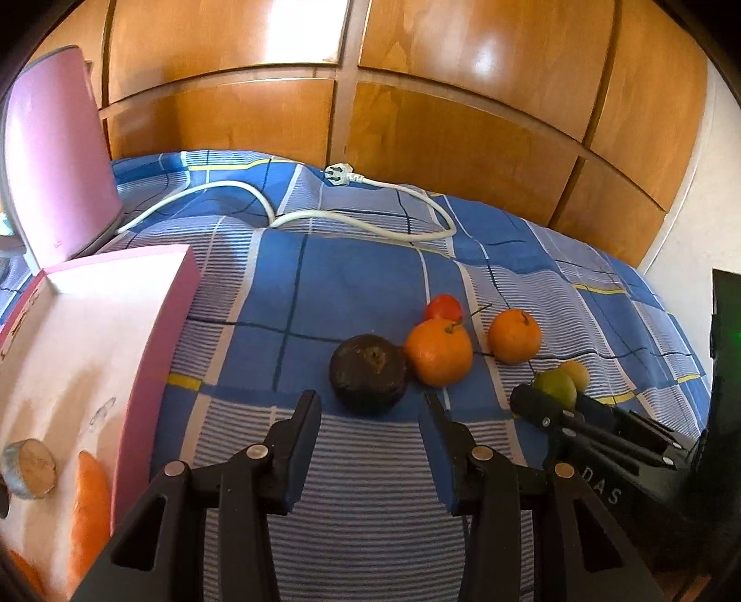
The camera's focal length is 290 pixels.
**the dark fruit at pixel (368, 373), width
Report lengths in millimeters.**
Around 40 millimeters across.

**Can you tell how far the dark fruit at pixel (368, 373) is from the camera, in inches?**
Its depth is about 5.3 inches.

